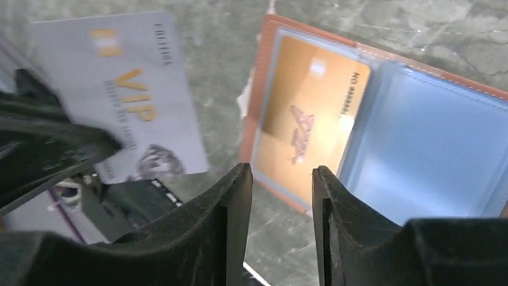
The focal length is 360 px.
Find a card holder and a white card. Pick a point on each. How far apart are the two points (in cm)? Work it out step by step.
Card holder: pixel (440, 148), depth ~ 15.5 cm
White card: pixel (113, 69), depth ~ 14.7 cm
Offset in the image plane ~ 14.3 cm
Depth offset = 15.5 - 14.7 = 0.8 cm
Straight-line distance = sqrt(offset in the image plane**2 + depth offset**2) = sqrt(14.3**2 + 0.8**2) = 14.3 cm
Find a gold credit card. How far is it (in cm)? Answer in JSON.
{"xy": [319, 84], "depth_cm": 18.4}
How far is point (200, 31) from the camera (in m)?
0.240
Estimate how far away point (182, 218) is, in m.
0.088
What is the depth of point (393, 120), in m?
0.164
